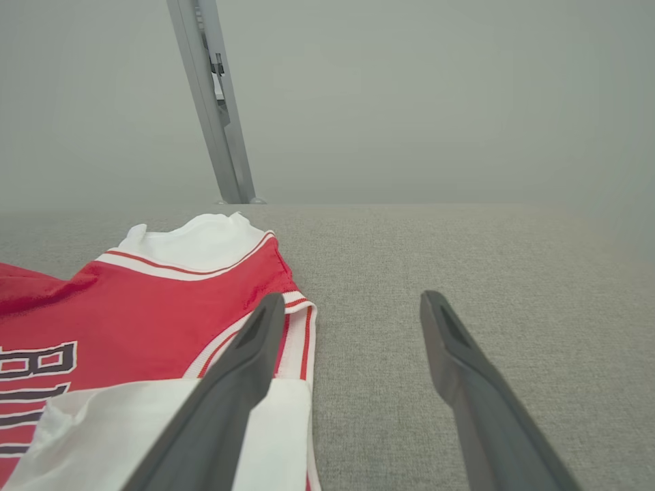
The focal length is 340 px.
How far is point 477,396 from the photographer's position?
0.067m

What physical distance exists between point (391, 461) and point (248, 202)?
66.0 cm

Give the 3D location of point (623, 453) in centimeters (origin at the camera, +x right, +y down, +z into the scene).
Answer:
(14.9, 10.4, 14.8)

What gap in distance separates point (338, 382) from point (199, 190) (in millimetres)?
636

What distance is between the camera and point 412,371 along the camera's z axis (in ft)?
0.633

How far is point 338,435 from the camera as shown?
0.538 ft

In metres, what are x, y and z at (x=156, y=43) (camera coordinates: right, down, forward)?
(-0.283, -0.335, 0.592)

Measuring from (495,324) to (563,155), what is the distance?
1.719ft

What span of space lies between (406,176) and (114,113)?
1.845ft

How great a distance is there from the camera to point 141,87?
0.632 m

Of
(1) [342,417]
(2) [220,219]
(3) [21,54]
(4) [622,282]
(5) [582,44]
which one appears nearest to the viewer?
(1) [342,417]

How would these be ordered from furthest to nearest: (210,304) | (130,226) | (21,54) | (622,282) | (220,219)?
(21,54) → (130,226) → (220,219) → (622,282) → (210,304)

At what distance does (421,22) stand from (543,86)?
0.223 meters

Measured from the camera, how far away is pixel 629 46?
1.601 feet

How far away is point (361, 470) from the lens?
0.150 metres

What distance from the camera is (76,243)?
0.348m

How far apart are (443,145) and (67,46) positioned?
26.61 inches

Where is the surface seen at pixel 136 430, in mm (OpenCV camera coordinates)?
(-83, 80, 142)

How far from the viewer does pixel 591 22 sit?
0.485 m

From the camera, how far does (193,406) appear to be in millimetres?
65

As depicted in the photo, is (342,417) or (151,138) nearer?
(342,417)

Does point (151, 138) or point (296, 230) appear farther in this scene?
point (151, 138)

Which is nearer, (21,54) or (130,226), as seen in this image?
(130,226)
